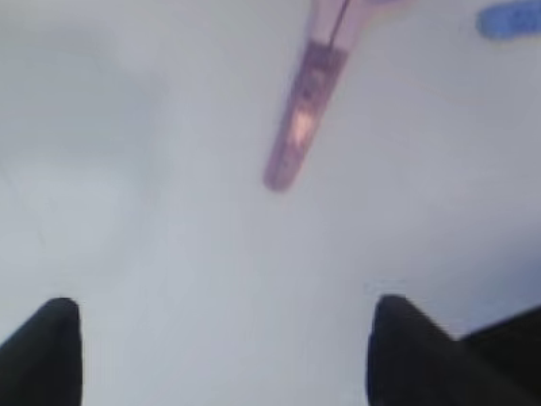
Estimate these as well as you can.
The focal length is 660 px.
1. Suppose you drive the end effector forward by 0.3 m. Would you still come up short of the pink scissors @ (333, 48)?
no
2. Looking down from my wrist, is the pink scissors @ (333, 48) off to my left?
no
